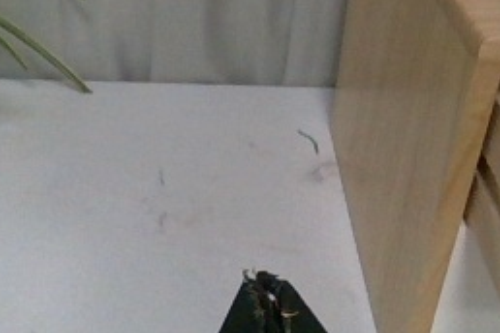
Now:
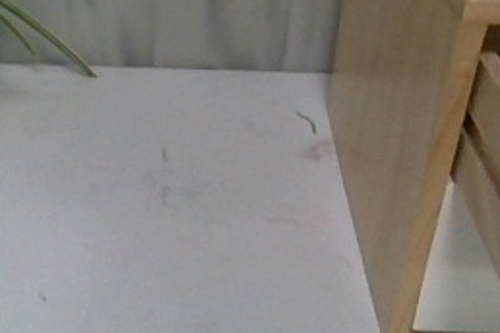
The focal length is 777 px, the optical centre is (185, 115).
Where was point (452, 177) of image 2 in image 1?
[465, 219]
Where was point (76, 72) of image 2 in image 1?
[71, 88]
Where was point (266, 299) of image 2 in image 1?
out of view
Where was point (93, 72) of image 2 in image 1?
[88, 88]
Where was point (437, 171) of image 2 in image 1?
[449, 212]
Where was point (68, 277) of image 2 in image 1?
[61, 313]
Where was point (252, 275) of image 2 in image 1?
hidden
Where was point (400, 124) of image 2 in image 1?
[408, 158]
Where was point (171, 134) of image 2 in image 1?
[168, 154]
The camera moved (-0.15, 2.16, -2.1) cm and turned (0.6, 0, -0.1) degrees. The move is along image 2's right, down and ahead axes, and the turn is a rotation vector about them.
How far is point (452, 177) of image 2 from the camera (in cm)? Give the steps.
In image 1: (465, 219)
Lens distortion: small
Corrected for the turn = (465, 219) rotated by (-0.6, 0, 0.1) degrees = (465, 228)
Disparity in y = 228 - 177 = 51 px
Pixels from centre = 228 - 115 = 113 px
Depth = (focal length · move down - pixels from centre · move ahead) / disparity = (777 · 2.16 - 113 · (-2.1)) / 51 = (1678.32 - (-237.3)) / 51 = 1915.62 / 51 = 37.6 cm
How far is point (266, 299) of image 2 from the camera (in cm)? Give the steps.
In image 1: out of view, so can't triangulate
Depth ≈ 46.4 cm
